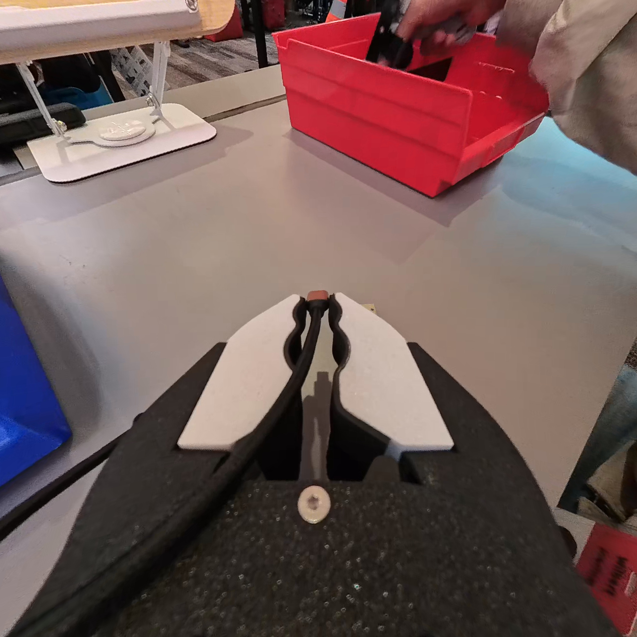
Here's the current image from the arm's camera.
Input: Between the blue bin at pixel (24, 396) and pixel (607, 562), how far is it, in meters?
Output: I'd say 0.348 m.
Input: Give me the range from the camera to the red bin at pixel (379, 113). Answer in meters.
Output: Looks like 0.296 m.
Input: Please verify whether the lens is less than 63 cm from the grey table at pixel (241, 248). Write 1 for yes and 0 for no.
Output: 1
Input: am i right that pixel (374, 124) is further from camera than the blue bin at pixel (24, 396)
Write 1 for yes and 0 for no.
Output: 1
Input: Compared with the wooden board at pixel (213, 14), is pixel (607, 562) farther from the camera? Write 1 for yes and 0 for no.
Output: 0
